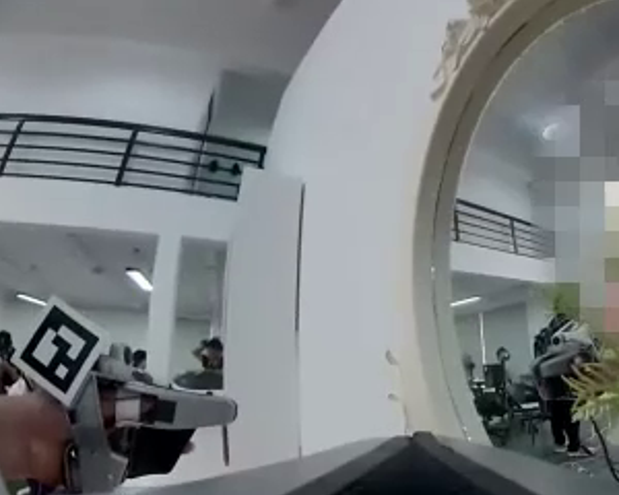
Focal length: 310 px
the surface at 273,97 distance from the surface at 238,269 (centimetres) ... 414
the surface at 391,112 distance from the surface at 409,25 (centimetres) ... 21
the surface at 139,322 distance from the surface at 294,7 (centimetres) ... 492
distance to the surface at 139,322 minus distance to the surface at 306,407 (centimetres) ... 329
